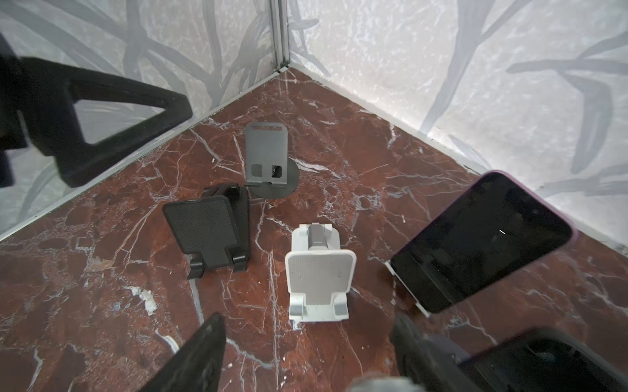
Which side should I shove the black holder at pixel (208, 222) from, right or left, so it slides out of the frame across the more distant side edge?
Left

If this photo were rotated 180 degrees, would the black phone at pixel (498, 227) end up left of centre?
Yes

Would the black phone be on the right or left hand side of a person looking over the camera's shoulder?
Right

